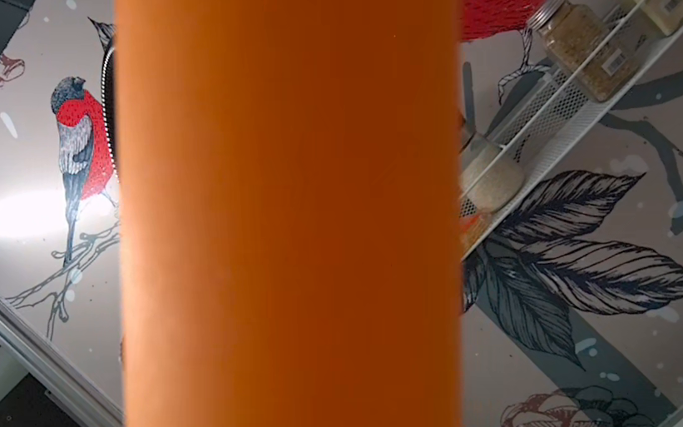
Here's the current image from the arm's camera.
depth of point [538, 409]:
0.779 metres.
estimated depth of point [624, 334]:
0.761 metres.
camera-to-point [73, 123] distance:
0.773 metres.
range to point [81, 90]:
0.768 metres.
point [41, 144] camera range:
0.778 metres.
